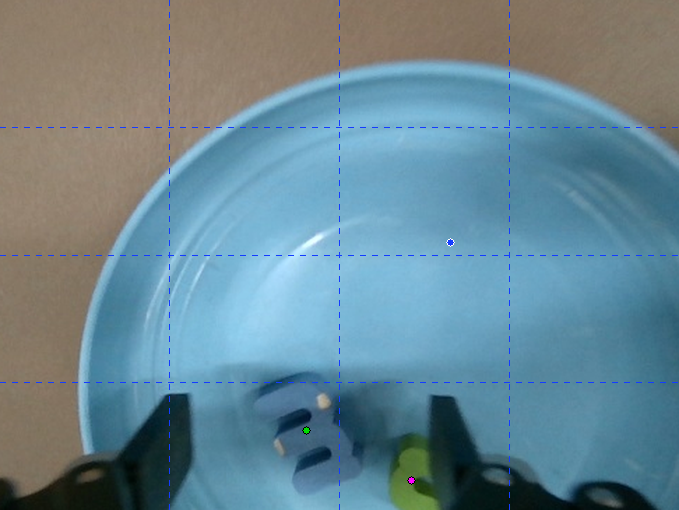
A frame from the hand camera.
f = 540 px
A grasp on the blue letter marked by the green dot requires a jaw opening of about 2cm.
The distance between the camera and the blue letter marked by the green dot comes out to 17cm.
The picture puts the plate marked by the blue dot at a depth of 17cm.
